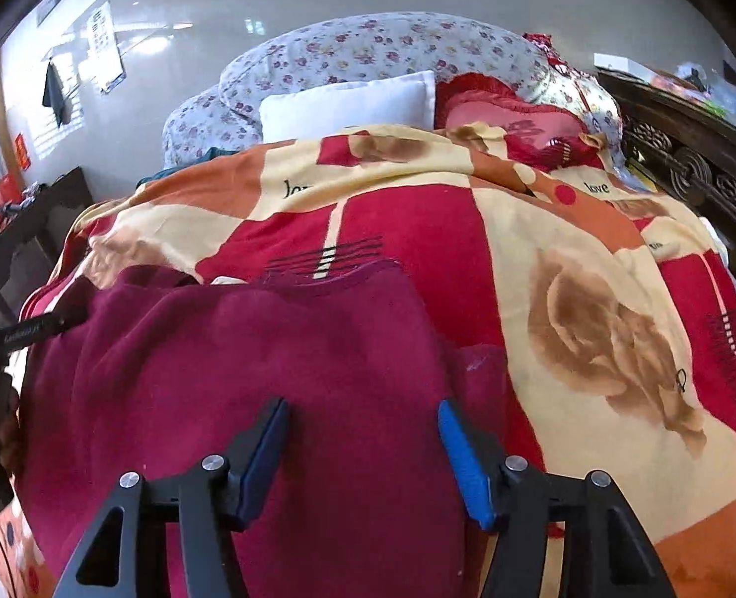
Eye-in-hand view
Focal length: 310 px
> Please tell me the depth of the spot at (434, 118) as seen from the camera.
Roughly 56.7 centimeters.
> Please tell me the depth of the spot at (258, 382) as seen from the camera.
Roughly 12.4 centimeters.
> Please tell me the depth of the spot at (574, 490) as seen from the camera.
Roughly 5.7 centimeters.
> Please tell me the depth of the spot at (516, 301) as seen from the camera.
Roughly 19.5 centimeters.
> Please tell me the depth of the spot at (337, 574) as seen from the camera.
Roughly 7.1 centimeters.
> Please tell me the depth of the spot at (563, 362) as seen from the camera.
Roughly 16.1 centimeters.
